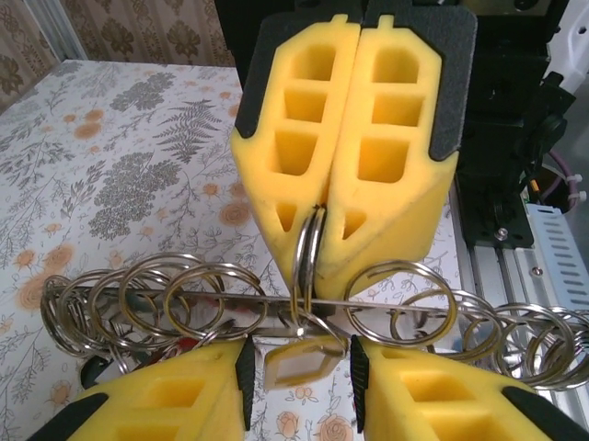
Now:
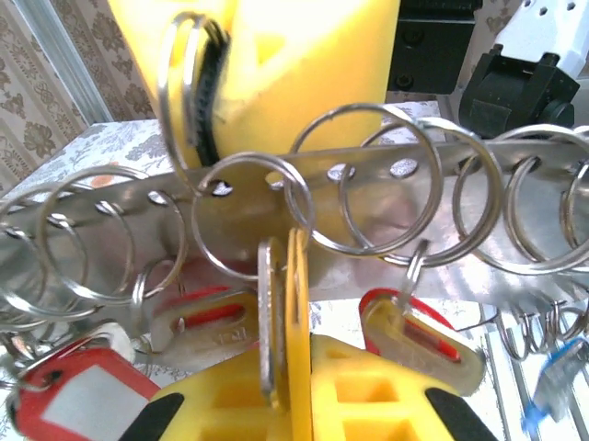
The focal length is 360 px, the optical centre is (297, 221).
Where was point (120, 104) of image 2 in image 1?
[95, 39]
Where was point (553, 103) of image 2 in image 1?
[551, 117]
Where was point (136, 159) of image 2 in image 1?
[123, 109]
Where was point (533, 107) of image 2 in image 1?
[534, 119]
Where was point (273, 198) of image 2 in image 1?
moved
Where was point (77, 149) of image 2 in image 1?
[52, 89]
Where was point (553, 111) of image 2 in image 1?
[550, 124]
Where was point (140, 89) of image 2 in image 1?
[119, 26]
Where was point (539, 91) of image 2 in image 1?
[542, 105]
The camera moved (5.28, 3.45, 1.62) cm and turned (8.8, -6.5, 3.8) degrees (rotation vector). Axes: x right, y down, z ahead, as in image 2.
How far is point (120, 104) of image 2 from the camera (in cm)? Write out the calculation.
Match in image 1: (95, 39)
Lens distortion: small
With the camera's turn undone = (95, 39) rotated by (-8.8, 6.5, -3.8) degrees = (147, 122)
Parallax in x = 147 - 120 = 27 px
Pixels from centre = 147 - 297 = -150 px
Depth = (focal length · move right - pixels from centre · move ahead) / parallax = (360 · 5.28 - (-150) · 1.62) / 27 = (1900.8 - (-243)) / 27 = 2143.8 / 27 = 79.4 cm
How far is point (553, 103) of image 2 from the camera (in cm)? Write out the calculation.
Match in image 1: (551, 117)
Lens distortion: small
With the camera's turn undone = (551, 117) rotated by (-8.8, 6.5, -3.8) degrees = (600, 150)
Parallax in x = 600 - 553 = 47 px
Pixels from centre = 600 - 297 = 303 px
Depth = (focal length · move right - pixels from centre · move ahead) / parallax = (360 · 5.28 - 303 · 1.62) / 47 = (1900.8 - 490.86) / 47 = 1409.94 / 47 = 30.0 cm
